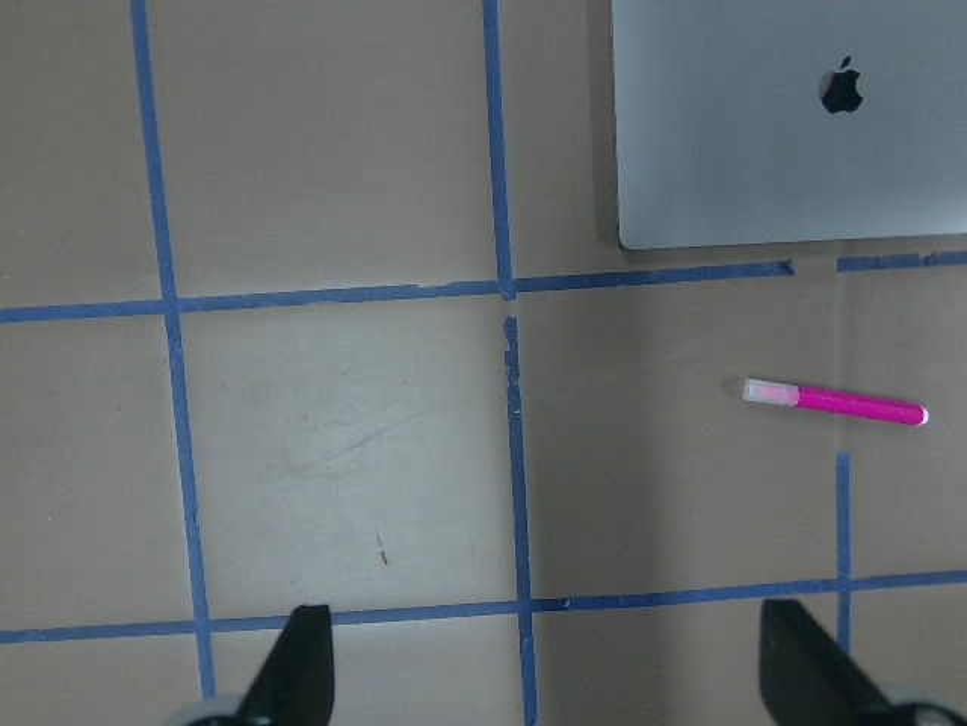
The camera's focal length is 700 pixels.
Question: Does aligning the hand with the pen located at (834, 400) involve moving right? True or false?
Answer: true

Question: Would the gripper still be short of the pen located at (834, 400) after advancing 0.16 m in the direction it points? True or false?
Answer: true

